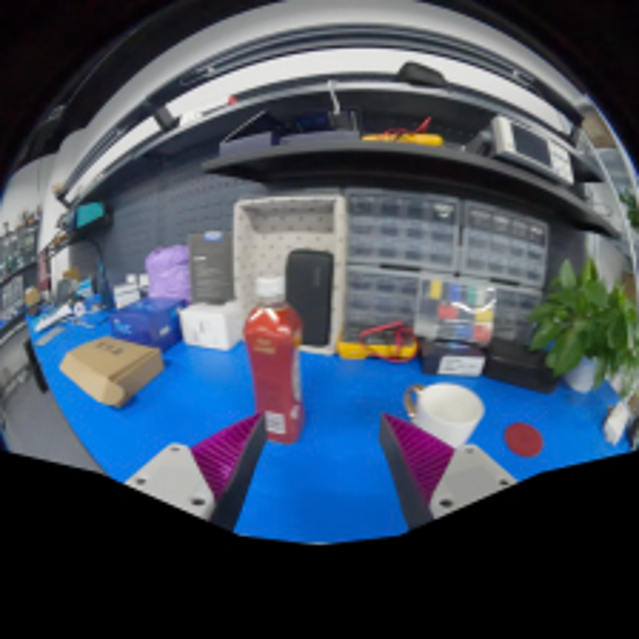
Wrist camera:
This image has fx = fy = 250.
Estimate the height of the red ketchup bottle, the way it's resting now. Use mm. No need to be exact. Approximately 218 millimetres
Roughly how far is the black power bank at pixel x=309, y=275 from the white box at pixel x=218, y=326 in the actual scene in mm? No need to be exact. Approximately 253 millimetres
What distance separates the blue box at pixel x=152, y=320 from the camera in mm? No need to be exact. Approximately 506 millimetres
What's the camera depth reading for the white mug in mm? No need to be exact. Approximately 303 millimetres
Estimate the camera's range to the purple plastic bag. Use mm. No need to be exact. Approximately 648 millimetres
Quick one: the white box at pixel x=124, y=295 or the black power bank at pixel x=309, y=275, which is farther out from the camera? The white box
